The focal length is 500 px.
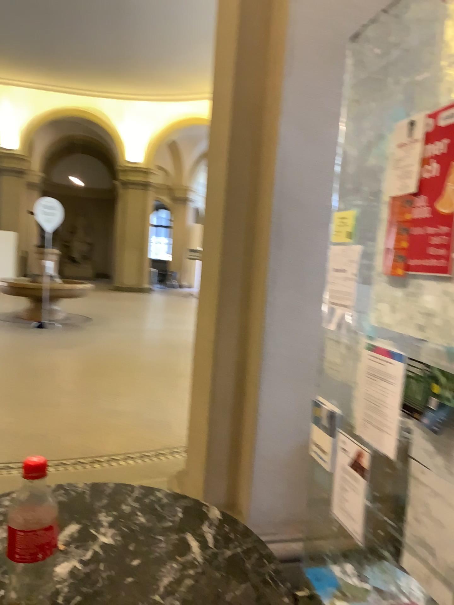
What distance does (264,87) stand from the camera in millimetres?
2465

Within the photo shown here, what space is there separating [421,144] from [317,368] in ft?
4.44

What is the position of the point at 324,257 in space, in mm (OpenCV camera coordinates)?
(473, -185, 2432)

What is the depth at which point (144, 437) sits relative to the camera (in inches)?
166

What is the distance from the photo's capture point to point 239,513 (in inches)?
97.7

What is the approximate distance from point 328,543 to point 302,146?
6.29 ft

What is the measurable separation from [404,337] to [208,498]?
1677 mm

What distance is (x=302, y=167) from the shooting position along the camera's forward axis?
2.37 m

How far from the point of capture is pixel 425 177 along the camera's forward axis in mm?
1301

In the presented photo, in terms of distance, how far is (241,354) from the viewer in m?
2.56

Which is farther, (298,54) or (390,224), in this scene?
(298,54)

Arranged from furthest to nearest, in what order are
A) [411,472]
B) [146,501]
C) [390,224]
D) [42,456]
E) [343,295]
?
[42,456], [343,295], [390,224], [411,472], [146,501]

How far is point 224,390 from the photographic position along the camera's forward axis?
2.58 m

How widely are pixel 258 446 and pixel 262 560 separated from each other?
1.66m

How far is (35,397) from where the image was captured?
4.85m

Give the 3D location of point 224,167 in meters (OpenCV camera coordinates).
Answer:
(-0.01, -0.64, 2.53)

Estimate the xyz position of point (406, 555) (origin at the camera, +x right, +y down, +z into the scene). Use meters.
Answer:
(0.48, 0.69, 1.33)

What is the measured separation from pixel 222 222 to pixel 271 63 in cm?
80

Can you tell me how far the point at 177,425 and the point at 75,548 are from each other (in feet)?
12.3

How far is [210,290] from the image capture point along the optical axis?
262 centimetres

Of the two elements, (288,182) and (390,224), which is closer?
(390,224)

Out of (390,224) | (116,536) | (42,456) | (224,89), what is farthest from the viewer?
(42,456)

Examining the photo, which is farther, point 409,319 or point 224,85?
point 224,85
